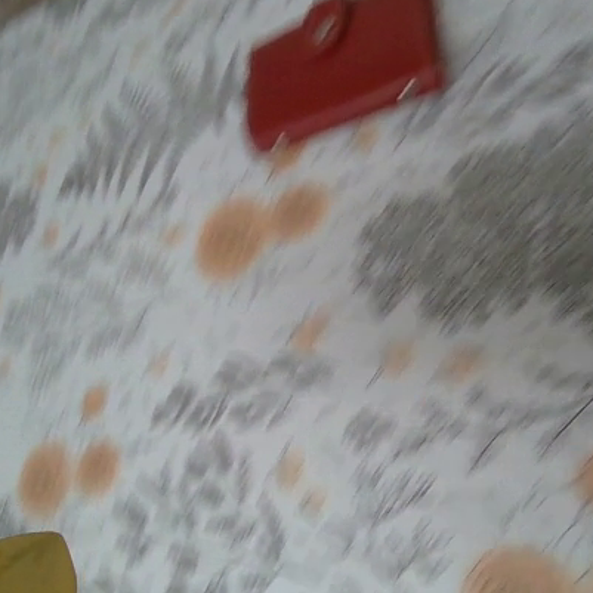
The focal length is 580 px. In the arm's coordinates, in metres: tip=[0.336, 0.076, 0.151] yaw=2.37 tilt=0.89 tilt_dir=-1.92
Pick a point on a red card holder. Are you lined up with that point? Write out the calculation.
Red card holder: at (363, 53)
Spot straight below the gripper: (510, 549)
Error right in the image ≈ -0.039 m
Error up in the image ≈ 0.230 m
Image right, in the arm's axes = (cos(yaw), sin(yaw)) = (cos(2.37), sin(2.37)) = (-0.717, 0.697)
Image up, in the arm's axes = (-sin(yaw), cos(yaw)) = (-0.697, -0.717)
Move = error right × image right + error up × image up = -0.039 × (-0.717, 0.697) + 0.230 × (-0.697, -0.717) = (-0.132, -0.192) m
Goal = tip + move = (0.336, 0.076) + (-0.132, -0.192) = (0.204, -0.116) m
Distance to move = √((-0.132)² + (-0.192)²) = 0.233 m
Lined up (within 0.02 m)? 0.233 ≥ 0.02, so no
